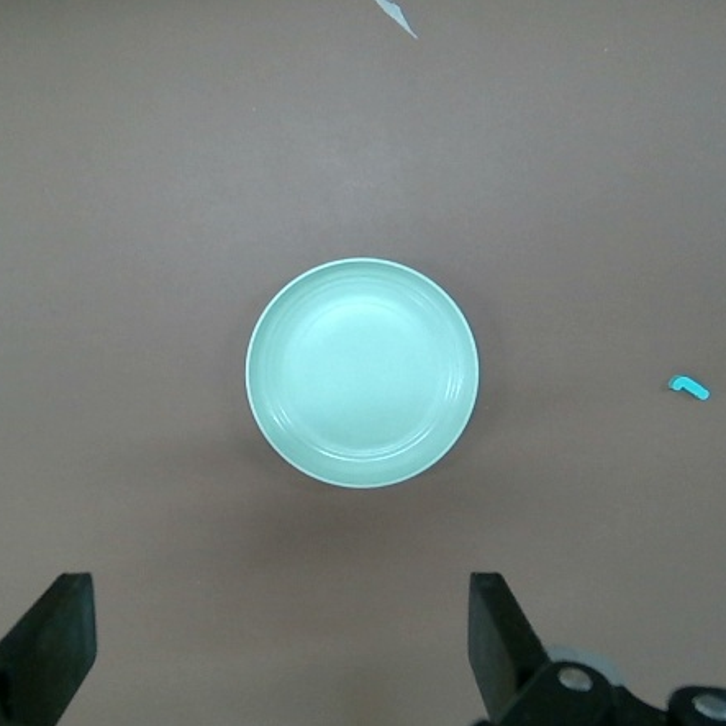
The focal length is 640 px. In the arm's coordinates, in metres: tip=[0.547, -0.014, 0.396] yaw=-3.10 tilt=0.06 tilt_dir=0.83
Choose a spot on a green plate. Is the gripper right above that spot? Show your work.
Green plate: at (363, 356)
Where the gripper would land: (330, 358)
Error right in the picture ≈ 0.029 m
Error up in the picture ≈ 0.002 m
Picture right, in the arm's axes = (cos(yaw), sin(yaw)) = (cos(-3.10), sin(-3.10)) = (-0.999, -0.042)
Picture up, in the arm's axes = (-sin(yaw), cos(yaw)) = (0.042, -0.999)
Move = error right × picture right + error up × picture up = 0.029 × (-0.999, -0.042) + 0.002 × (0.042, -0.999) = (-0.029, -0.003) m
New position = tip + move = (0.547, -0.014) + (-0.029, -0.003) = (0.518, -0.017) m
Distance to move = √((-0.029)² + (-0.003)²) = 0.029 m
Lined up (within 0.02 m)? 0.029 ≥ 0.02, so no
